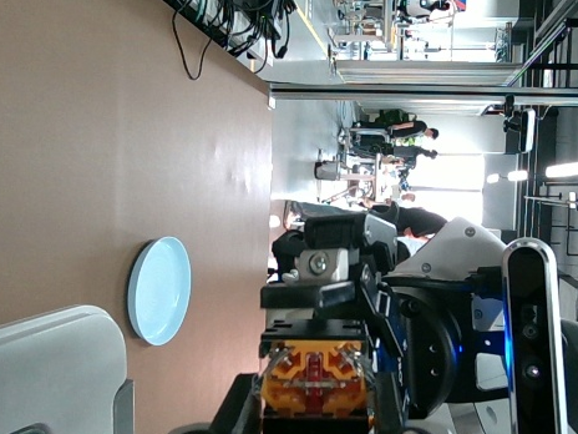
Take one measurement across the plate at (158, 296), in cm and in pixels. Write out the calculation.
Actual size ≈ 18.5 cm
Edges: (150, 341), (168, 237)
Apparent size = √((168 − 150)² + (341 − 237)²) = 106 px
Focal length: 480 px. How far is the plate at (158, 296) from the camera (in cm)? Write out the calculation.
Depth = focal length × actual size ÷ apparent size = 480 × 18.5 ÷ 106 = 83.8 cm
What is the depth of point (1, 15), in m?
0.512
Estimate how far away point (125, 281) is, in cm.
76.3
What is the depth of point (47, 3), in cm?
57.5
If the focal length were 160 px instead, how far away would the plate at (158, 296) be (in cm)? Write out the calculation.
Depth = focal length × actual size ÷ apparent size = 160 × 18.5 ÷ 106 = 27.9 cm
